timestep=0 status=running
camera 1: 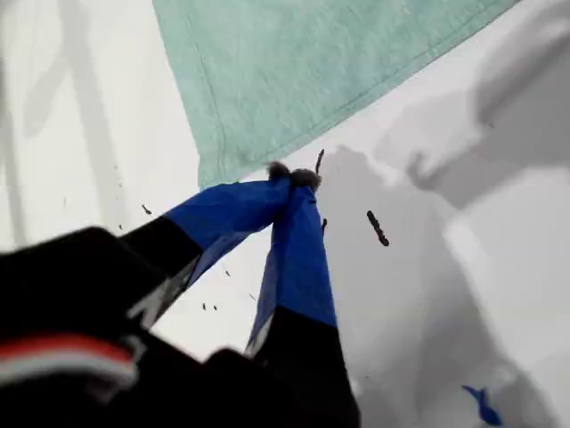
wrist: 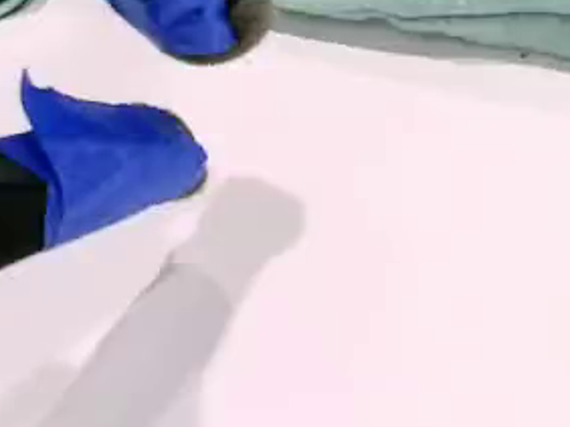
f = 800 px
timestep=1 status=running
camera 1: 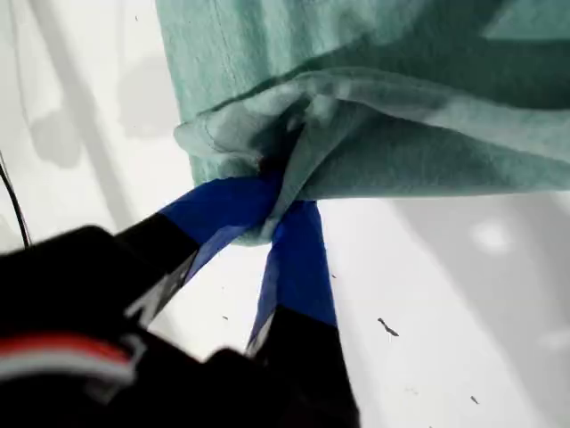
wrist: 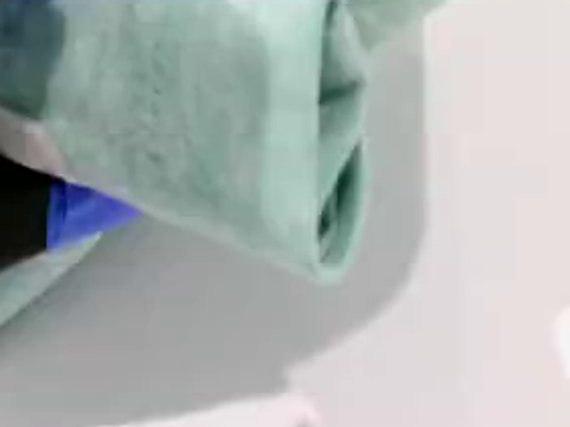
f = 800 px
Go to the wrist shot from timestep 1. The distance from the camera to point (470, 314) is 162 mm.
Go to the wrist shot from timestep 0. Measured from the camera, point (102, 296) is 138 mm away.
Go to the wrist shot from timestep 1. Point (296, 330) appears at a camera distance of 172 mm.
